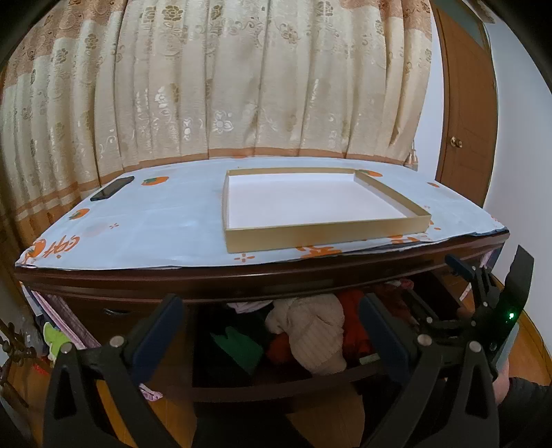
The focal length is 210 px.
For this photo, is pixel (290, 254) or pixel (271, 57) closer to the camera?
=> pixel (290, 254)
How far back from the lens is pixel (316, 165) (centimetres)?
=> around 60.9 centimeters
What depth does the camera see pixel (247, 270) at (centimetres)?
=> around 21.1 centimeters
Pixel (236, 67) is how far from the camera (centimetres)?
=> around 51.0 centimeters
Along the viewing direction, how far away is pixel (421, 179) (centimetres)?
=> around 59.5 centimeters
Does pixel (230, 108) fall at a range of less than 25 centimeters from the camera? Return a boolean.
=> false
